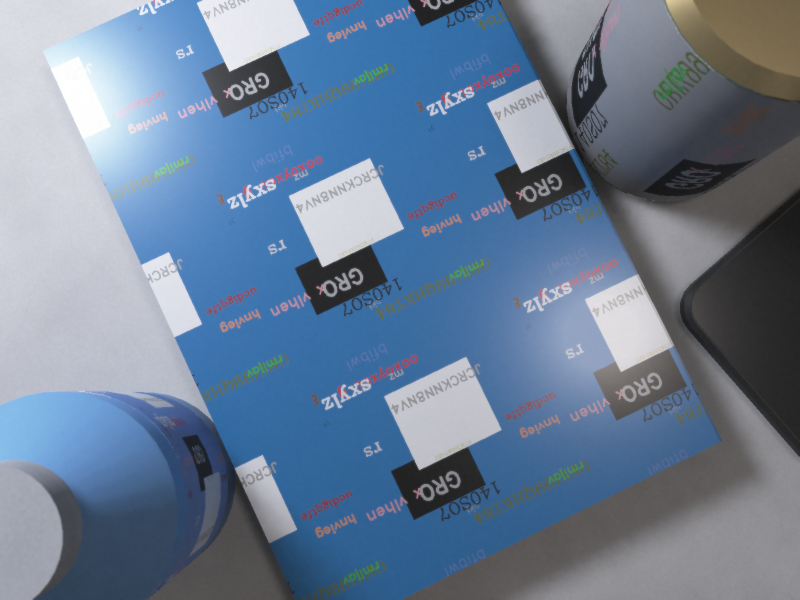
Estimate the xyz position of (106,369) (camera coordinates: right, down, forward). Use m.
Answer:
(-0.098, 0.023, 0.329)

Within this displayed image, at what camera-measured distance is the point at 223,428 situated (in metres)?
0.308

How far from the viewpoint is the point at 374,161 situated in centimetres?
31.7

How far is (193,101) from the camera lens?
318mm

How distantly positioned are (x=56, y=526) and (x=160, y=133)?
0.155 metres

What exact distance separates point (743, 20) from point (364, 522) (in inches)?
7.08

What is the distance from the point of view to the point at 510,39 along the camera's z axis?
0.321 meters

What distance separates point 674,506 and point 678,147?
0.407 feet

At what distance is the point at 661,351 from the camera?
31.2 centimetres

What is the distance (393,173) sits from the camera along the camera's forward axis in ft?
1.038

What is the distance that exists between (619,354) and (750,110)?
0.103 metres

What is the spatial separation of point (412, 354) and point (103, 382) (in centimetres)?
10.4

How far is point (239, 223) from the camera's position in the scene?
0.314 metres

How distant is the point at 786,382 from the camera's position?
1.058 ft

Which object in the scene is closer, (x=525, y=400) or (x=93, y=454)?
(x=93, y=454)

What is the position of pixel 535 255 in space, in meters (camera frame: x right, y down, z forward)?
(0.043, -0.014, 0.314)

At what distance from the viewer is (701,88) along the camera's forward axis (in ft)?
0.758

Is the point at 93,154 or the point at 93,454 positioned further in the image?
the point at 93,154

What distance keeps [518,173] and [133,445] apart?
0.151 metres

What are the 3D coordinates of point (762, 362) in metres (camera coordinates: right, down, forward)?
(0.118, 0.020, 0.323)
